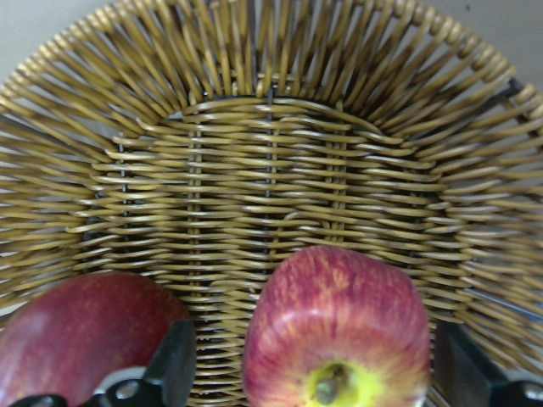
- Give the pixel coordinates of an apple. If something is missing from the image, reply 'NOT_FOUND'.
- (338, 326)
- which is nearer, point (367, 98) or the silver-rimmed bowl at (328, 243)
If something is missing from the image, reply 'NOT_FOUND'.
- NOT_FOUND
